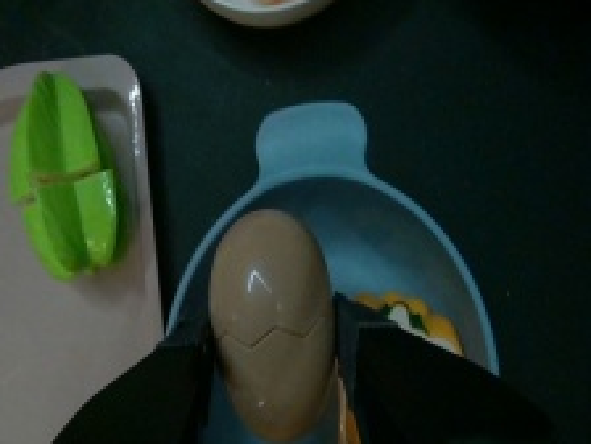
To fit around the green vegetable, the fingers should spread 4 cm.
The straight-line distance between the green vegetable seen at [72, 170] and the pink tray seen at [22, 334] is 9 cm.
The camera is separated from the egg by 11 cm.
